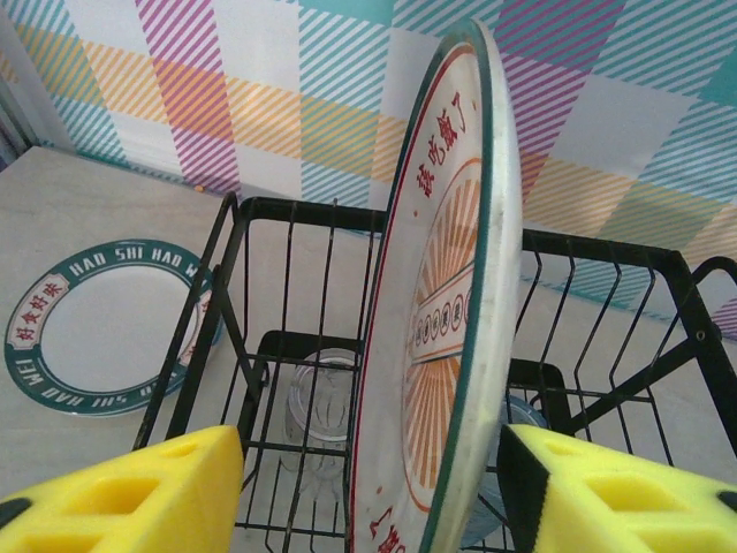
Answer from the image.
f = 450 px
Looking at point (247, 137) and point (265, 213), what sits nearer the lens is point (265, 213).
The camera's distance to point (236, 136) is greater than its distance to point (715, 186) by 12.1 cm.
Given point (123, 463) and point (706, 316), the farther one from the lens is point (706, 316).
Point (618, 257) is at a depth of 27.2 cm.
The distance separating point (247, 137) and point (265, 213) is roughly 31.6 cm.
